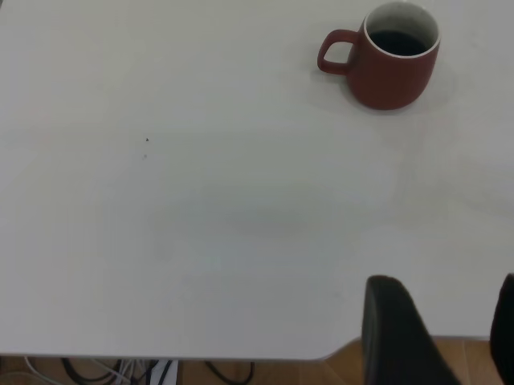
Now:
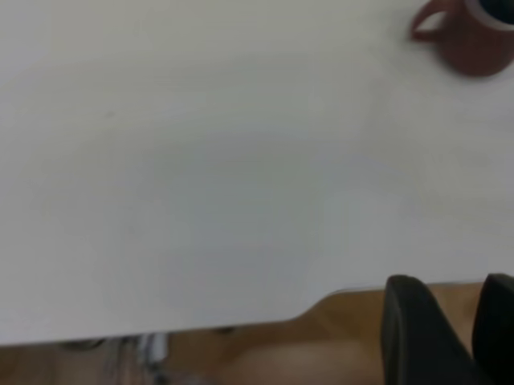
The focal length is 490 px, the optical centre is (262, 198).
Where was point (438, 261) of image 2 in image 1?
[473, 312]
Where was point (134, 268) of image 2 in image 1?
[157, 287]
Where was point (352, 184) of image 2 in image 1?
[386, 225]
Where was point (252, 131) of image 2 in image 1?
[289, 163]
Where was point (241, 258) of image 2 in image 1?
[266, 288]
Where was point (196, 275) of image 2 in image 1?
[219, 301]
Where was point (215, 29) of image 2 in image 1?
[261, 66]
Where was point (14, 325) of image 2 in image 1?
[29, 333]
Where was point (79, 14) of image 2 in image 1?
[134, 43]
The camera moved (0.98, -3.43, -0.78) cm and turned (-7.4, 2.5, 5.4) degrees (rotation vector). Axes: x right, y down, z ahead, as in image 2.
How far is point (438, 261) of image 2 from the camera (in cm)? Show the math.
Same point in image 1: (473, 312)
Lens distortion: small
Corrected for the turn = (473, 312) rotated by (7.4, -2.5, -5.4) degrees = (451, 227)
Shift in y = 227 - 261 = -34 px
Pixels from centre = 227 - 198 = 29 px
Depth = (focal length × move down - pixels from centre × move ahead) / shift = (490 × (-3.43) - 29 × (-0.78)) / (-34) = (-1680.7 - (-22.62)) / (-34) = -1658.08 / (-34) = 48.8 cm
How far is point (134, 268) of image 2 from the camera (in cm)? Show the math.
Same point in image 1: (157, 287)
Lens distortion: small
Corrected for the turn = (157, 287) rotated by (7.4, -2.5, -5.4) degrees = (142, 234)
Shift in y = 234 - 268 = -34 px
Pixels from centre = 234 - 198 = 36 px
Depth = (focal length × move down - pixels from centre × move ahead) / shift = (490 × (-3.43) - 36 × (-0.78)) / (-34) = (-1680.7 - (-28.08)) / (-34) = -1652.62 / (-34) = 48.6 cm
